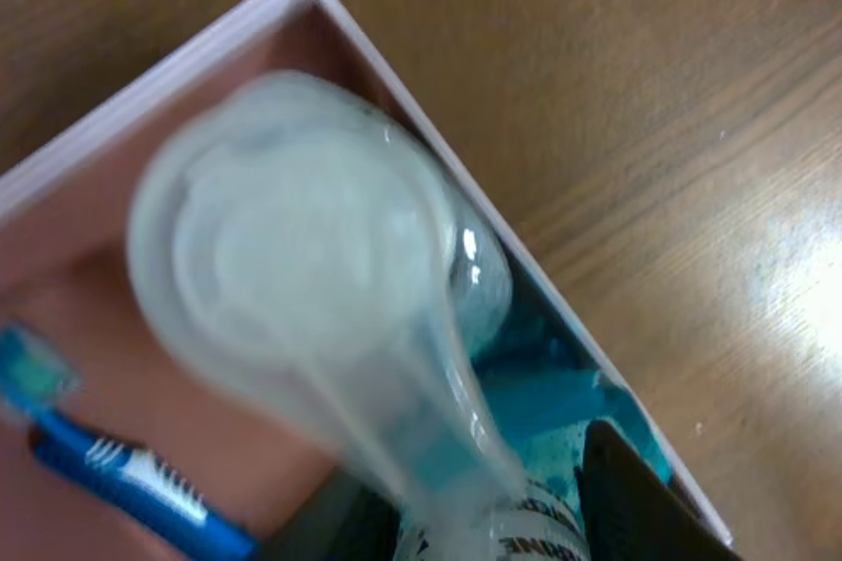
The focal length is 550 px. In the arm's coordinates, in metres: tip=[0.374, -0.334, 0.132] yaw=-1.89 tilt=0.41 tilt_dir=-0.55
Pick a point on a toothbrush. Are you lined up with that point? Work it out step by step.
Toothbrush: pixel (12, 366)
Spot straight below the gripper: (492, 451)
Gap right in the image ≈ -0.169 m
Gap up in the image ≈ -0.016 m, after correcting for the viewing angle (in raw pixels, the point is above the landing spot)
Image right, in the arm's axes = (cos(yaw), sin(yaw)) = (cos(-1.89), sin(-1.89)) = (-0.314, -0.949)
Image up, in the arm's axes = (-sin(yaw), cos(yaw)) = (0.949, -0.314)
Move = gap right × image right + gap up × image up = -0.169 × (-0.314, -0.949) + (-0.016) × (0.949, -0.314) = (0.038, 0.165) m
Target = tip + move = (0.374, -0.334) + (0.038, 0.165) = (0.412, -0.169) m
Distance to move = √(0.038² + 0.165²) = 0.169 m
Lined up (within 0.02 m)? 0.169 ≥ 0.02, so no
